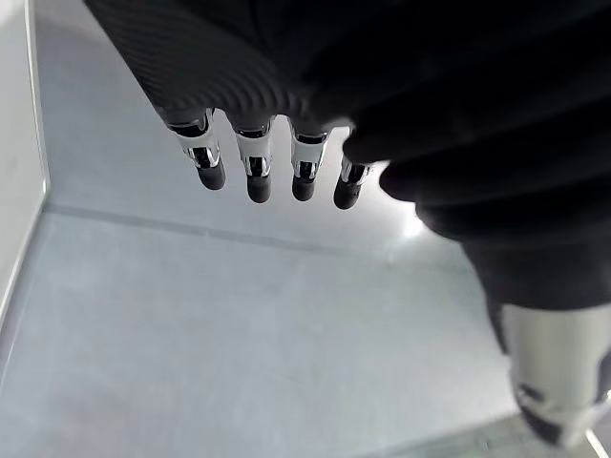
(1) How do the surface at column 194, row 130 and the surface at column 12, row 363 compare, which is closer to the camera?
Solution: the surface at column 194, row 130
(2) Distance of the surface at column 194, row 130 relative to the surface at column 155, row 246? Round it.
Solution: ~0.67 m
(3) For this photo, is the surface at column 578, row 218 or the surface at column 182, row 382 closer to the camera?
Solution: the surface at column 578, row 218
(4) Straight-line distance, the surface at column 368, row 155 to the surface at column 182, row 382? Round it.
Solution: ~0.61 m
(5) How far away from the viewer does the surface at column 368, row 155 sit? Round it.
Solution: ~0.08 m
